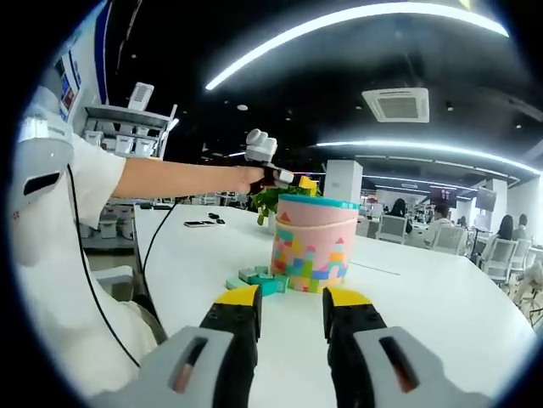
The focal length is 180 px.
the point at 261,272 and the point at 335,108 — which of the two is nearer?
the point at 261,272

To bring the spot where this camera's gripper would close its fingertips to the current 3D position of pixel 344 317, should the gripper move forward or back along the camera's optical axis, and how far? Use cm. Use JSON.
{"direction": "back", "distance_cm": 5.4}

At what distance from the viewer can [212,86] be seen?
7.180 feet

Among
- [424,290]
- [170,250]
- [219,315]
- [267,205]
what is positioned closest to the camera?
[219,315]

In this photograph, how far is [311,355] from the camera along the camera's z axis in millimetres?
169

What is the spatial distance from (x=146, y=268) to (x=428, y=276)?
0.83m

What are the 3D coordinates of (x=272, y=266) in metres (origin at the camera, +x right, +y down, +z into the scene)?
(-0.030, 0.144, 0.417)

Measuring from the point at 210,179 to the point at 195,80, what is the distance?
312.7 centimetres

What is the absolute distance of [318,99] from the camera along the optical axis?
102.33 inches

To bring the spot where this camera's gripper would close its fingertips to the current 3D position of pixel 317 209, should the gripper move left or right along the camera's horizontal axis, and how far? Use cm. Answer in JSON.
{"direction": "right", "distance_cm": 5.2}

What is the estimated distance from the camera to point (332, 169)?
17.506 ft

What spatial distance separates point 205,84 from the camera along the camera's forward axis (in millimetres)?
2143

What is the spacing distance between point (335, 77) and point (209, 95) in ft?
7.58

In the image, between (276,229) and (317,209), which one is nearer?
(317,209)

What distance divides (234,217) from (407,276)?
119.2 centimetres

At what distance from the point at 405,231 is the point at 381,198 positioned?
11.020 feet

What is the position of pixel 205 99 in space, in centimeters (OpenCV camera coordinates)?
(-159.5, -215.6, 284.4)

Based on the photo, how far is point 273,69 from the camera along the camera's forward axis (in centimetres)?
198.3

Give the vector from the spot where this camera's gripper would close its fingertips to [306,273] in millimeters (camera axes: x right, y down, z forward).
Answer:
(34, 82, 226)

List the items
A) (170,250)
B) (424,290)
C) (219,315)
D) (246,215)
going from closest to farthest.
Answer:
(219,315), (424,290), (170,250), (246,215)

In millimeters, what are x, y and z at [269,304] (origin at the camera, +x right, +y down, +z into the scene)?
(-29, 178, 291)

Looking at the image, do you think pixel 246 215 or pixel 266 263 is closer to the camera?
pixel 266 263

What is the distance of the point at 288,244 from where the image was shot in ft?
1.22

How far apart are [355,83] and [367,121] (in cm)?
114.4

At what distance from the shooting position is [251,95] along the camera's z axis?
2739mm

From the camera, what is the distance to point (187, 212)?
4.161 ft

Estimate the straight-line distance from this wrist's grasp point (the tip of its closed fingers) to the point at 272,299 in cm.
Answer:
22.3
